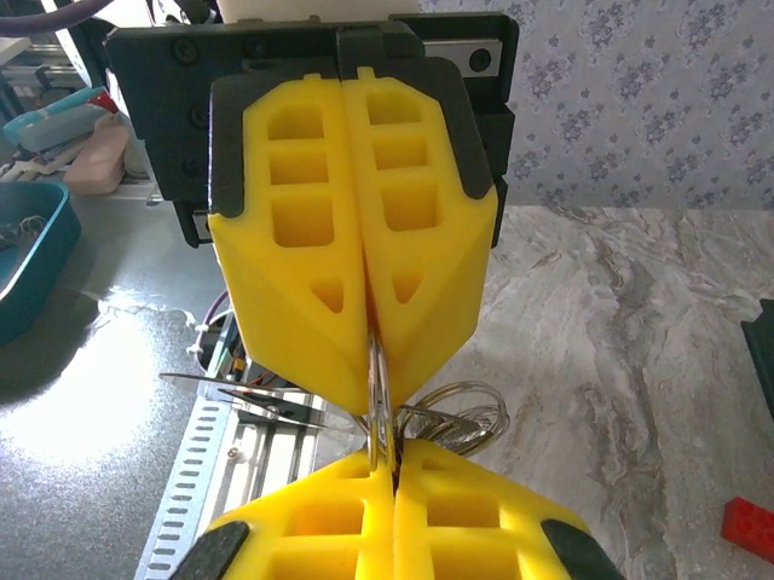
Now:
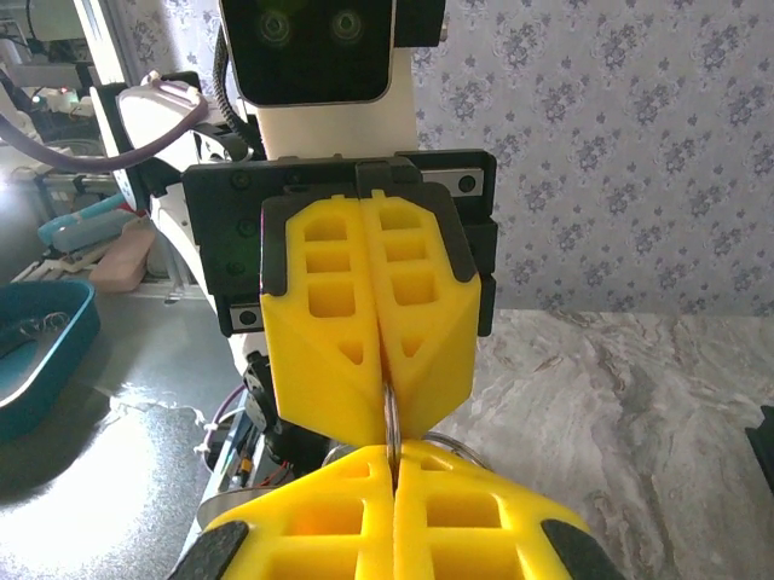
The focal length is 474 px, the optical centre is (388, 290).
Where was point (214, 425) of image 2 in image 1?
[205, 327]
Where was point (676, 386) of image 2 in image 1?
[675, 281]
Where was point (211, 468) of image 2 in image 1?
[204, 367]
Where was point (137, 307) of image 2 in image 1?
[118, 210]
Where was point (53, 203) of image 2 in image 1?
[19, 100]
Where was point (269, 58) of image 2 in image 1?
moved
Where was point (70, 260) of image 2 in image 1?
[42, 161]
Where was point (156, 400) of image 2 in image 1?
[145, 303]
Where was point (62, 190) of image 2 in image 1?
[25, 84]
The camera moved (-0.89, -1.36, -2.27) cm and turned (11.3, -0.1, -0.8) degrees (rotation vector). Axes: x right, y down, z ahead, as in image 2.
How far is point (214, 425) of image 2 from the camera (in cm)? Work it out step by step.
Same point in image 1: (205, 327)
Lens distortion: small
Corrected for the turn = (205, 327) rotated by (-11.3, 0.1, 0.8) degrees = (198, 421)
Parallax in x = 198 − 214 = -16 px
Pixels from centre = 198 − 388 = -190 px
Depth = (focal length × move right − pixels from centre × move ahead) ÷ parallax = (474 × (-0.89) − (-190) × (-2.27)) ÷ (-16) = (-421.86 − 431.3) ÷ (-16) = -853.16 ÷ (-16) = 53.3 cm
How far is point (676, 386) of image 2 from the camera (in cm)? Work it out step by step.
Same point in image 1: (675, 281)
Lens distortion: small
Corrected for the turn = (675, 281) rotated by (-11.3, 0.1, 0.8) degrees = (680, 380)
Parallax in y = 380 − 386 = -6 px, too small to triangulate
Depth by eye ≈ 59.6 cm
